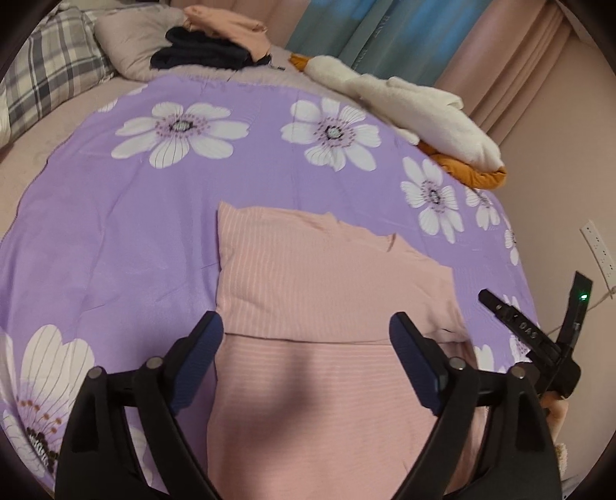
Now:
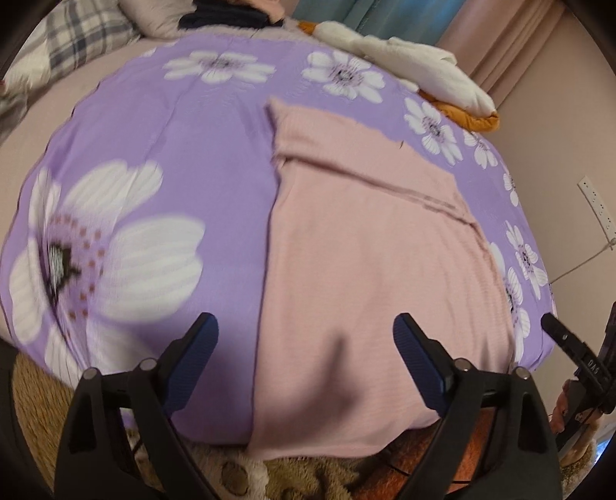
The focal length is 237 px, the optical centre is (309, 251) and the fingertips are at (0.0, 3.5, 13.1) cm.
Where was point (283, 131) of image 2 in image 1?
[226, 283]
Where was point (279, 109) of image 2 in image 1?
[228, 234]
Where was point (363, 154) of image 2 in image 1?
[336, 292]
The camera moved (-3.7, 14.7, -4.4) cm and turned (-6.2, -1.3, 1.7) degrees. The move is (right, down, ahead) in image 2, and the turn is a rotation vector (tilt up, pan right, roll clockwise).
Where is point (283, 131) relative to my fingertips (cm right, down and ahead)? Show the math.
Same point in image 1: (226, 283)
Lens distortion: too large to triangulate
Depth by eye ≈ 25.1 cm
Right of the camera ≈ -3.0 cm
Down from the camera ≈ -14.1 cm
From the fingertips = (right, down, depth) - fingertips = (-3.0, -14.1, 25.1) - (0.0, 3.5, 13.1) = (-3.0, -17.6, 12.0) cm
Between the fingers? no
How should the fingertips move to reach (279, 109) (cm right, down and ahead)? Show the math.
Same point in image 1: (228, 234)
Lens distortion: too large to triangulate
Depth by eye ≈ 27.0 cm
Right of the camera ≈ -3.9 cm
Down from the camera ≈ -18.7 cm
From the fingertips = (right, down, depth) - fingertips = (-3.9, -18.7, 27.0) - (0.0, 3.5, 13.1) = (-3.9, -22.2, 13.9) cm
Between the fingers? no
